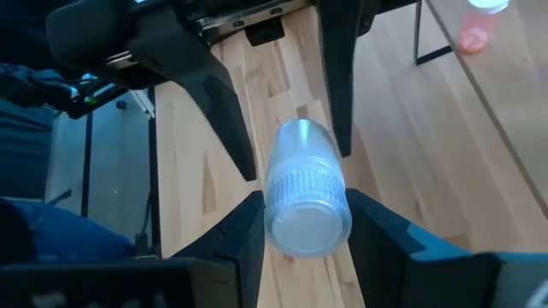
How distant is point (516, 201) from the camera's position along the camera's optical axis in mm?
322

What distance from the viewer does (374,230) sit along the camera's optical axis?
0.248ft

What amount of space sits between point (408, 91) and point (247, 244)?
1.333 ft

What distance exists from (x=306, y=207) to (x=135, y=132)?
1.98 meters

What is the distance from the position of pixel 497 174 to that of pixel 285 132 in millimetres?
337

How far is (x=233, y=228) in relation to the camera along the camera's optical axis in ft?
0.24

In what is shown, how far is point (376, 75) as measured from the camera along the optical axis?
430 millimetres

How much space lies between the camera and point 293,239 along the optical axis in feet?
0.31

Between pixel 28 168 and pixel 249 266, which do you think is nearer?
pixel 249 266

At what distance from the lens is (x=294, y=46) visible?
1.672 ft

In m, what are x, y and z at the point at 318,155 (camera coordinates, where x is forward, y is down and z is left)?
(0.106, 0.000, -0.015)

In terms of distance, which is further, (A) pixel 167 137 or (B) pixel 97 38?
(A) pixel 167 137

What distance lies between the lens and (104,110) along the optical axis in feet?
6.65

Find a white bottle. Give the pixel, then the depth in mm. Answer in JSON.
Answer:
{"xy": [304, 192], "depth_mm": 90}

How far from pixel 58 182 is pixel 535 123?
2.59 m

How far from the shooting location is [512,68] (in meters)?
0.23

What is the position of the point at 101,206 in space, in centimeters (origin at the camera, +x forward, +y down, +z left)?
(176.1, 33.8, 114.2)

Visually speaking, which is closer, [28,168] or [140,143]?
[140,143]
